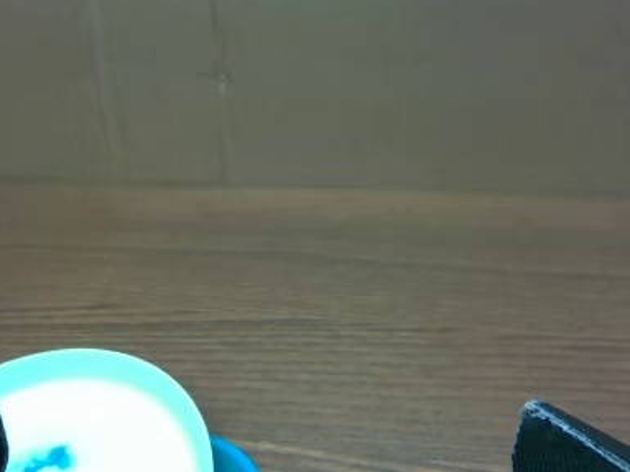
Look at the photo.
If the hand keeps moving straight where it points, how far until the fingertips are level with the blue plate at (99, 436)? About 0.146 m
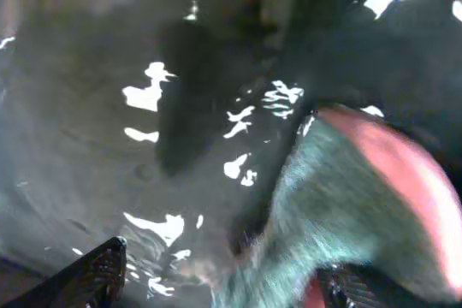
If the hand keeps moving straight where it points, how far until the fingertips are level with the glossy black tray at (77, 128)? About 0.028 m
